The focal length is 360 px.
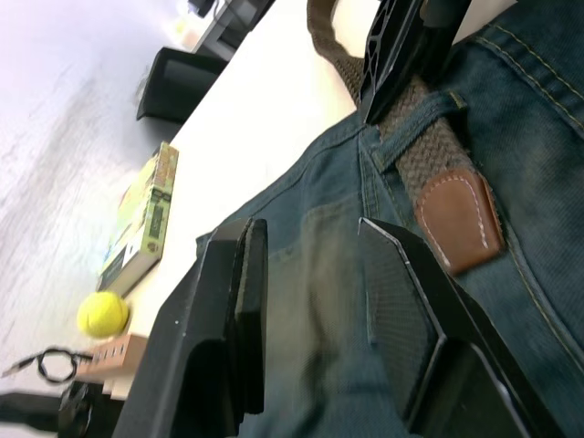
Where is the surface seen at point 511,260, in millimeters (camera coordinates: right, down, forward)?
(83, 15, 133)

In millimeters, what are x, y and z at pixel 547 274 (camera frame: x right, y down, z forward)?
(89, 19, 121)

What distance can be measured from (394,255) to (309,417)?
14.3 centimetres

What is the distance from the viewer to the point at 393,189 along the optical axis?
0.196 meters

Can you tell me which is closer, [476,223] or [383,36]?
[476,223]

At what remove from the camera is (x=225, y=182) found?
433mm

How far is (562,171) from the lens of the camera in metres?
0.132

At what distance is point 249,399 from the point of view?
0.067m

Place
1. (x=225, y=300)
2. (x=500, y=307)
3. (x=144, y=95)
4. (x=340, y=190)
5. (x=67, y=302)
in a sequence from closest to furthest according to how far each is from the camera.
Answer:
1. (x=225, y=300)
2. (x=500, y=307)
3. (x=340, y=190)
4. (x=67, y=302)
5. (x=144, y=95)

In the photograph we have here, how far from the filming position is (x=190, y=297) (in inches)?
2.51

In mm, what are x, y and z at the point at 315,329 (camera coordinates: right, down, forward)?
(15, 63, 205)

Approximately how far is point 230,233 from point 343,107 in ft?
0.783

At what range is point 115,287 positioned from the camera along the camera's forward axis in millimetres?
545

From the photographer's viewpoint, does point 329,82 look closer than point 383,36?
No

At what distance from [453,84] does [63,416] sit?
0.400 metres

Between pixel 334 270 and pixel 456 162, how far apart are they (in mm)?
91

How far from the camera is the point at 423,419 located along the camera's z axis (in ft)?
0.219

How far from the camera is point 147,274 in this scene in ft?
1.738

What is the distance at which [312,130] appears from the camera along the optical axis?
318mm

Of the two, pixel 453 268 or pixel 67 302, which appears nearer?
pixel 453 268

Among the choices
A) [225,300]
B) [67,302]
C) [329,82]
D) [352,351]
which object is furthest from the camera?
[67,302]

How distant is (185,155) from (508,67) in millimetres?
546

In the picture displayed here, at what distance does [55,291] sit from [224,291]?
0.614 metres
